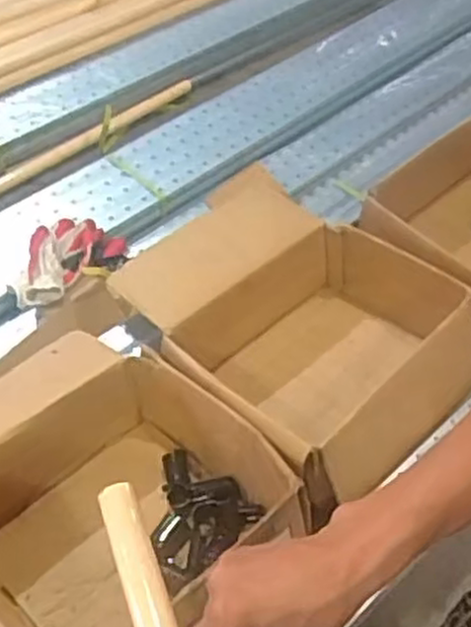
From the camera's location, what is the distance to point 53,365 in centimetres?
96.2

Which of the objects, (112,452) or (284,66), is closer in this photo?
(112,452)

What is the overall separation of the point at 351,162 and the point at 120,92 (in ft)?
1.635

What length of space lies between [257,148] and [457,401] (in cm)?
68.3

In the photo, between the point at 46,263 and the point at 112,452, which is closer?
the point at 112,452

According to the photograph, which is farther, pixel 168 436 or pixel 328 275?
pixel 328 275

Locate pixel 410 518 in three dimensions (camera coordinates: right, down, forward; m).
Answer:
(0.109, 0.128, 0.446)

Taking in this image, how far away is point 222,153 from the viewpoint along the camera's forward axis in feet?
4.535

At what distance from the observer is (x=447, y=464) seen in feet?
1.492

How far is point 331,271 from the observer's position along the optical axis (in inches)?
44.64

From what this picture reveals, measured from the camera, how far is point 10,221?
1.296m

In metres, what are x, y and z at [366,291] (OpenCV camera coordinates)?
(0.204, -0.033, 1.112)

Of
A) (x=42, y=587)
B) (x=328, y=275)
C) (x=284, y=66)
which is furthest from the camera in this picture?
(x=284, y=66)

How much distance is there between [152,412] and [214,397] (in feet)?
0.450

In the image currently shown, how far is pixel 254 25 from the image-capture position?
5.658 feet

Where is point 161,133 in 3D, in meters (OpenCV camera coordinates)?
(-0.135, -0.339, 1.418)

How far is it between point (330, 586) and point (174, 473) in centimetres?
49.8

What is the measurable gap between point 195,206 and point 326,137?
31.0 centimetres

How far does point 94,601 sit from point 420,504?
0.534 meters

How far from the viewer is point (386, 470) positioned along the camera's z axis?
2.871 feet

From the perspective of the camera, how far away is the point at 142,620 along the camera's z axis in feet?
1.594

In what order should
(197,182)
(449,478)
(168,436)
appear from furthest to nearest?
(197,182)
(168,436)
(449,478)

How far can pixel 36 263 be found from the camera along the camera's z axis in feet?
3.838
